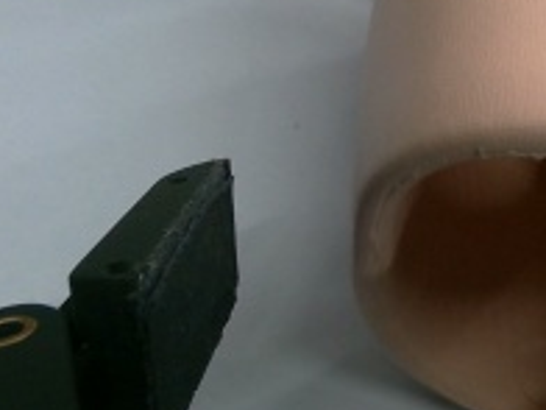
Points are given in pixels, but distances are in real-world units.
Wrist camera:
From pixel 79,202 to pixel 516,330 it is 10 cm.
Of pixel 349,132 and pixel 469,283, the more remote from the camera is pixel 349,132.
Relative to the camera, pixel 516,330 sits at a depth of 11 cm.
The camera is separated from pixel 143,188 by 15 cm.
